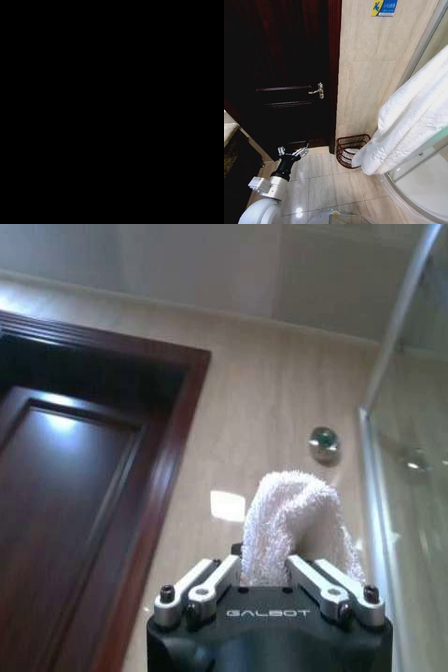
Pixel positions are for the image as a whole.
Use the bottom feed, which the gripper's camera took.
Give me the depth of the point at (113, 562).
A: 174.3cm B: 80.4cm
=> B
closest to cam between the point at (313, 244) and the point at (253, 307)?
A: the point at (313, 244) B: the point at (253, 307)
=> A
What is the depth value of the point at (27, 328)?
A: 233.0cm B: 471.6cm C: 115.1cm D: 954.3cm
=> C
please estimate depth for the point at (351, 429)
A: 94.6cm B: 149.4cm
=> A
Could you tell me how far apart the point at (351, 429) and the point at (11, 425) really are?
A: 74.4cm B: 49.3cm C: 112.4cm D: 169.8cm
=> C
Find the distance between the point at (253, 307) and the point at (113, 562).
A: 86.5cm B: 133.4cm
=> A
